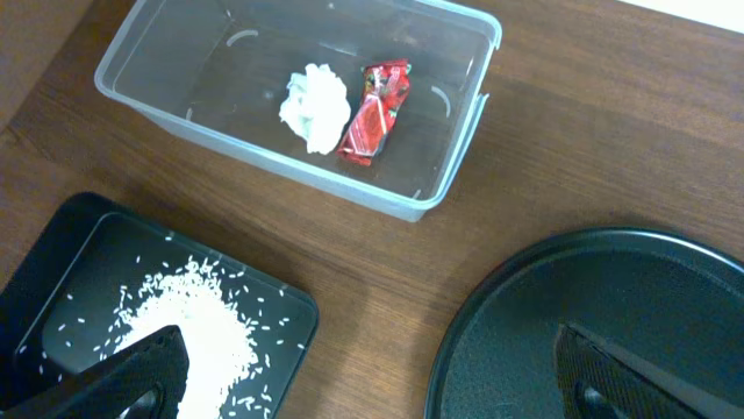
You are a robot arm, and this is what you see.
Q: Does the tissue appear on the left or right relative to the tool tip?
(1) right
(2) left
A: 2
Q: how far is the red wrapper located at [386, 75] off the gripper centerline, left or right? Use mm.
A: right by 15 mm
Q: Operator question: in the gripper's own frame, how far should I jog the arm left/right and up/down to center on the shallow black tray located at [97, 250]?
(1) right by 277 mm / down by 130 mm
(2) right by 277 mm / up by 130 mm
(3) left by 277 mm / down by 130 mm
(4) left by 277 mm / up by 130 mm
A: 3
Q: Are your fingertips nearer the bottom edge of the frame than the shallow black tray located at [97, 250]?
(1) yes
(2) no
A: 1
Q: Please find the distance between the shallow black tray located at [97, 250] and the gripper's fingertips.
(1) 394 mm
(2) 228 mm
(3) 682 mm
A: 1
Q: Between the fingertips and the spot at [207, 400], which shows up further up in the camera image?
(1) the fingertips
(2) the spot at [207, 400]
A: 1
